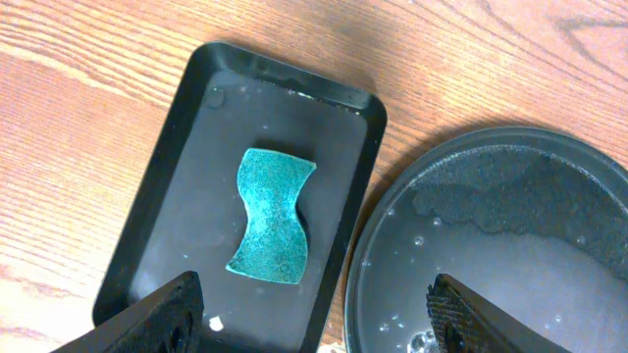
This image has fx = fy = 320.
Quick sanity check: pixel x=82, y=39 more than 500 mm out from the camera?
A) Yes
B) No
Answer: B)
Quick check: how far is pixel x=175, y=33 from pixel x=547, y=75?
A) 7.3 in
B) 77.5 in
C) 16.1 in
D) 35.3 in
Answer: C)
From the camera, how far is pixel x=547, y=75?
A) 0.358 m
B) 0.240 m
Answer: A)
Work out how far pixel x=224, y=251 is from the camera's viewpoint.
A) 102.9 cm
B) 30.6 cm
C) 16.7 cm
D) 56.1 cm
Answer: B)
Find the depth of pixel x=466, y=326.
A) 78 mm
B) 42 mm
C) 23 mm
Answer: A)
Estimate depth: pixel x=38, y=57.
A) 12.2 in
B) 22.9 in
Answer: A)
